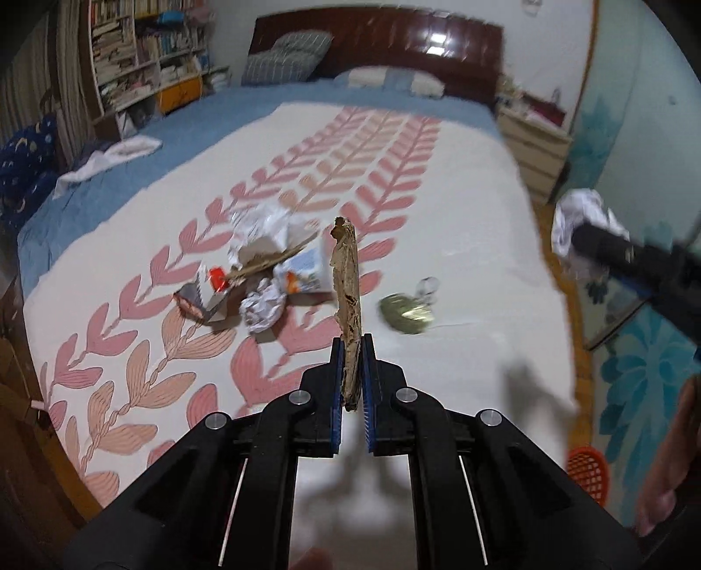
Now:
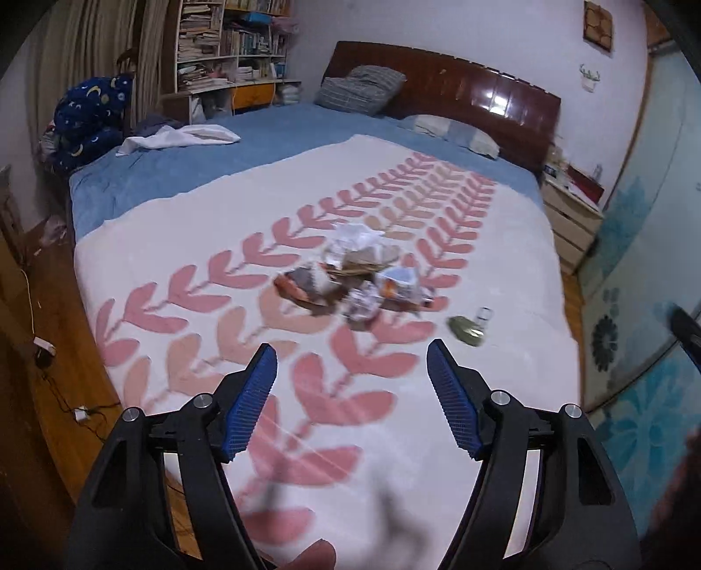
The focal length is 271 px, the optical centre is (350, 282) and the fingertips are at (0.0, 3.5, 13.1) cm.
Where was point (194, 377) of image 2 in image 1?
[109, 431]
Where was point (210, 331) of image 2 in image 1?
[121, 375]
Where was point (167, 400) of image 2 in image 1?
[92, 457]
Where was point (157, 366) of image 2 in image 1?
[82, 424]
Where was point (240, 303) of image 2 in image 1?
[146, 336]
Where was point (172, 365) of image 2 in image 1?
[92, 421]
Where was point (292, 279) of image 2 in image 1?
[182, 298]
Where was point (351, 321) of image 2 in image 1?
[253, 333]
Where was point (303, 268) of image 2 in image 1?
[191, 283]
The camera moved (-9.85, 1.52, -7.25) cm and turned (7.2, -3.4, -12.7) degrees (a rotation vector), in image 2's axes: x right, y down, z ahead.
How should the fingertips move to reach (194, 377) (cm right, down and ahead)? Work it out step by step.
In image 1: (109, 431)
Lens distortion: too large to triangulate
Depth by eye ≈ 21.9 cm
Right of the camera ≈ -15.1 cm
Down from the camera ≈ 9.3 cm
From the fingertips = (right, down, depth) - fingertips = (-15.1, 9.3, 21.9) - (0.0, 3.5, 13.1) = (-15.1, 5.8, 8.8) cm
If I closed now, would that point be between the fingertips? no
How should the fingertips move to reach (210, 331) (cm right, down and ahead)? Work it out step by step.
In image 1: (121, 375)
Lens distortion: too large to triangulate
Depth by eye ≈ 28.1 cm
Right of the camera ≈ -16.4 cm
Down from the camera ≈ 5.7 cm
From the fingertips = (right, down, depth) - fingertips = (-16.4, 5.7, 28.1) - (0.0, 3.5, 13.1) = (-16.4, 2.2, 15.0) cm
If I closed now, would that point be between the fingertips? no
